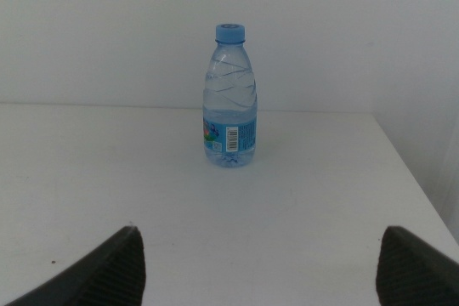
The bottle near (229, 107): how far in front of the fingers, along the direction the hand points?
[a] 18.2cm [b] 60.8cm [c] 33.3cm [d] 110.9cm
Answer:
c
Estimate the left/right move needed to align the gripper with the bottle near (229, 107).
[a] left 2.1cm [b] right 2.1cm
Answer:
a
